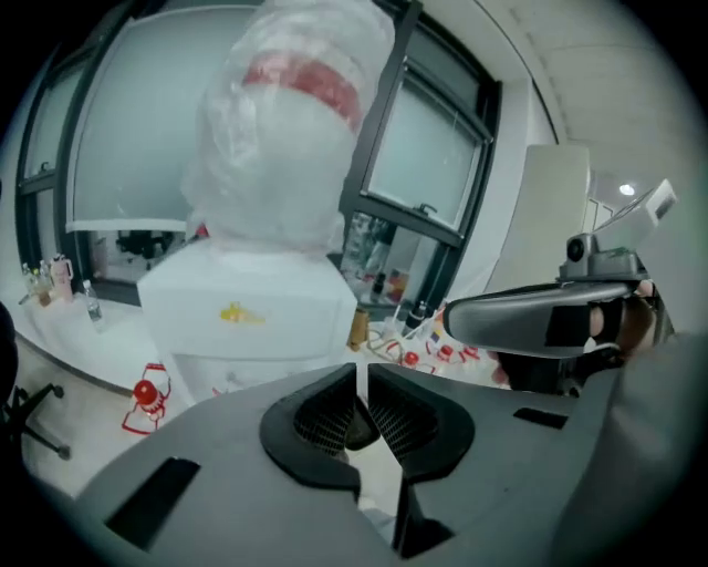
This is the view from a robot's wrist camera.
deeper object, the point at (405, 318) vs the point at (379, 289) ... point at (379, 289)
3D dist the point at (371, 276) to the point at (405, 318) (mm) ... 488
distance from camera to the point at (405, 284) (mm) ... 1452
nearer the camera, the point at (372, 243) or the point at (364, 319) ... point at (364, 319)
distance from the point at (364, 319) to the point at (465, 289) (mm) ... 807
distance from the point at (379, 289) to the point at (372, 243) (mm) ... 401
